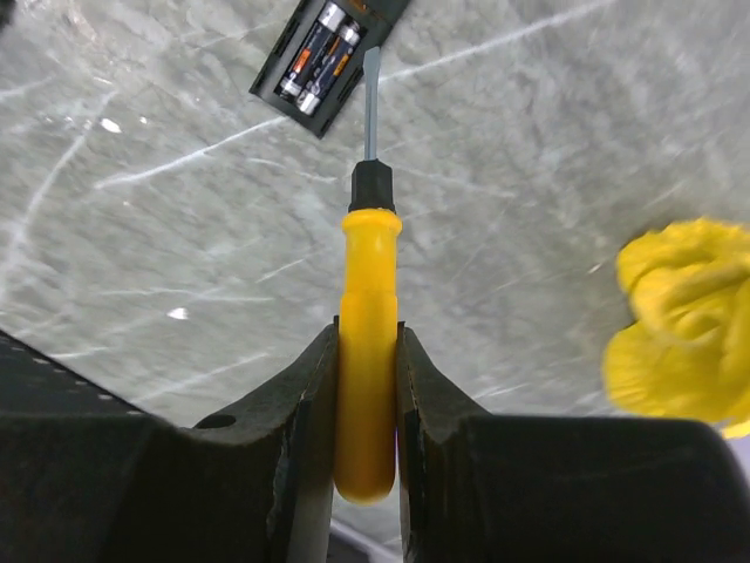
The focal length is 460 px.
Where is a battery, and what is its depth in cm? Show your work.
Pixel: (334, 61)
Edge pixels: (302, 112), (357, 23)
Apparent size = √((357 − 302)² + (112 − 23)²) = 105 px
True size ≈ 4.6 cm
Distance = focal length × true size ÷ apparent size = 460 × 4.6 ÷ 105 = 20.2 cm
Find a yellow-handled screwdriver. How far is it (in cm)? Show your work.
Pixel: (368, 319)
Edge pixels: (344, 274), (395, 276)
Apparent size = √((395 − 344)² + (276 − 274)²) = 51 px
True size ≈ 1.4 cm
Distance = focal length × true size ÷ apparent size = 460 × 1.4 ÷ 51 = 12.6 cm
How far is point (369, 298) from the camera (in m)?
0.126
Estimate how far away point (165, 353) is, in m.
0.279
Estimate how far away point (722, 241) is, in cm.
26.0
